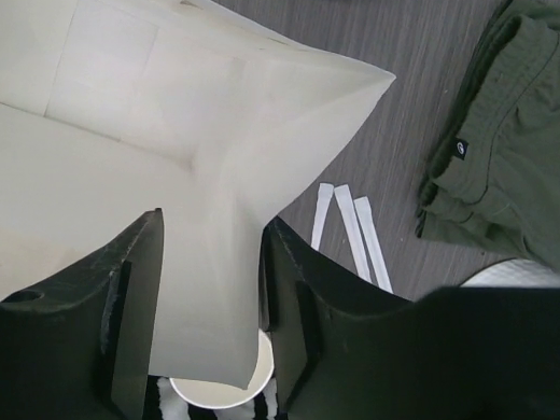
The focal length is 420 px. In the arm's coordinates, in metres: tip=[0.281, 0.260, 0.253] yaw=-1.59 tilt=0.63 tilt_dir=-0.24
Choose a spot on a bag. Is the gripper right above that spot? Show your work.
Bag: pixel (58, 100)
Spot straight below the gripper: (175, 126)
Error right in the image: about -0.096 m
Error up in the image: about 0.023 m
Image right, in the arm's axes = (cos(yaw), sin(yaw)) = (cos(-1.59), sin(-1.59)) = (-0.019, -1.000)
Image up, in the arm's axes = (-sin(yaw), cos(yaw)) = (1.000, -0.019)
Move = error right * image right + error up * image up = -0.096 * (-0.019, -1.000) + 0.023 * (1.000, -0.019) = (0.025, 0.096) m
New position = tip + move = (0.281, 0.260) + (0.025, 0.096) = (0.306, 0.356) m
Length of the move = sqrt(0.025^2 + 0.096^2) = 0.099 m
Lined up (within 0.02 m)? 0.099 >= 0.02, so no
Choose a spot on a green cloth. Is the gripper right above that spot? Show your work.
Green cloth: pixel (491, 190)
Spot straight below the gripper: (175, 126)
Error right in the image: about 0.278 m
Error up in the image: about -0.055 m
Image right, in the arm's axes = (cos(yaw), sin(yaw)) = (cos(-1.59), sin(-1.59)) = (-0.019, -1.000)
Image up, in the arm's axes = (-sin(yaw), cos(yaw)) = (1.000, -0.019)
Move = error right * image right + error up * image up = 0.278 * (-0.019, -1.000) + (-0.055) * (1.000, -0.019) = (-0.060, -0.277) m
New position = tip + move = (0.281, 0.260) + (-0.060, -0.277) = (0.221, -0.017) m
Length of the move = sqrt((-0.060)^2 + (-0.277)^2) = 0.283 m
Lined up (within 0.02 m)? 0.283 >= 0.02, so no
